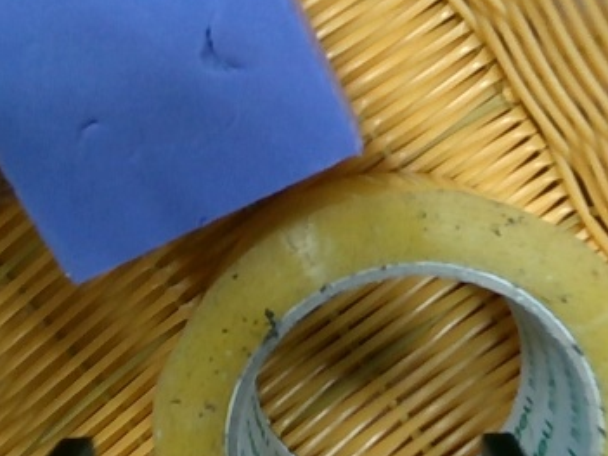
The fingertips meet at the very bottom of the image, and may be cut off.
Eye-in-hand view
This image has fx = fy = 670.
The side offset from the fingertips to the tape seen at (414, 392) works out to 33 millimetres to the right.
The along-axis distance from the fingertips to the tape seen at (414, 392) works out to 23 millimetres.
